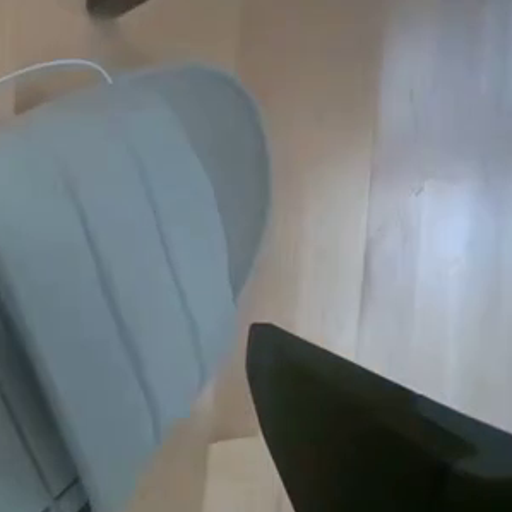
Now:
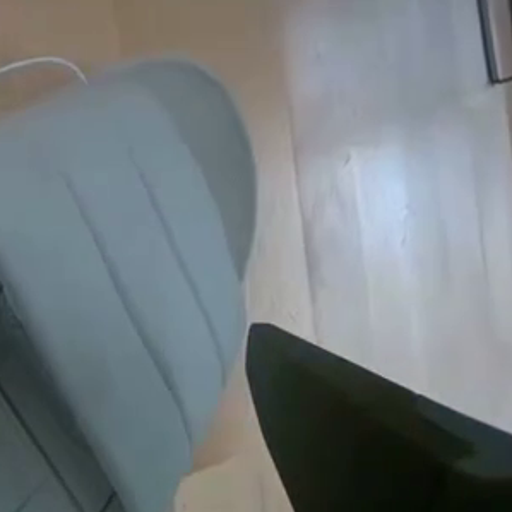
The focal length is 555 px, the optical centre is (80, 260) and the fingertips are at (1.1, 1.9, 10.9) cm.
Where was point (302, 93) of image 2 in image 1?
[389, 119]
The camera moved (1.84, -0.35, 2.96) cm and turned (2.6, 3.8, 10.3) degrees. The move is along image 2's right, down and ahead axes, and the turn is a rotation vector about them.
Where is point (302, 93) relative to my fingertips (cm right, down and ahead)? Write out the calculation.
Match in image 1: (389, 119)
Lens distortion: small, but the parallax is too slight for a reliable depth
Estimated depth ~ 25.6 cm
Right of the camera = (x - centre x) * depth / focal length = (302 - 80) * 25.6 / 555 = 10.2 cm
Down from the camera = (y - centre y) * depth / focal length = (93 - 260) * 25.6 / 555 = -7.7 cm
From the fingertips = (right, down, depth) - fingertips = (10.2, -7.7, 25.6) - (1.1, 1.9, 10.9) = (9.1, -9.6, 14.7) cm
Between the fingers? no
